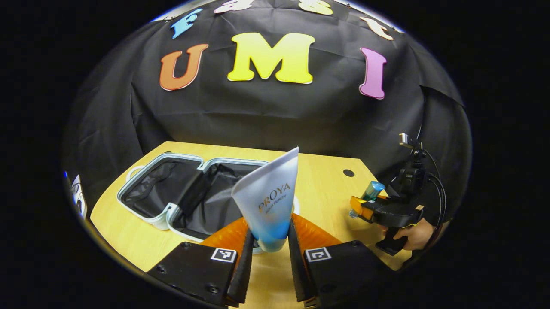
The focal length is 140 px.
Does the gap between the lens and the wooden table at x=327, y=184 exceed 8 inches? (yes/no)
yes
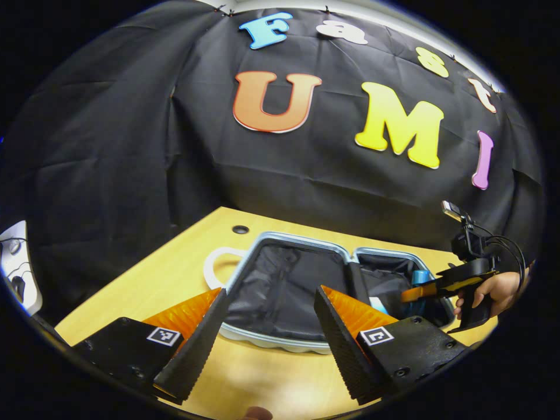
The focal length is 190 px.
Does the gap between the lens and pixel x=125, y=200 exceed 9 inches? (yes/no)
yes
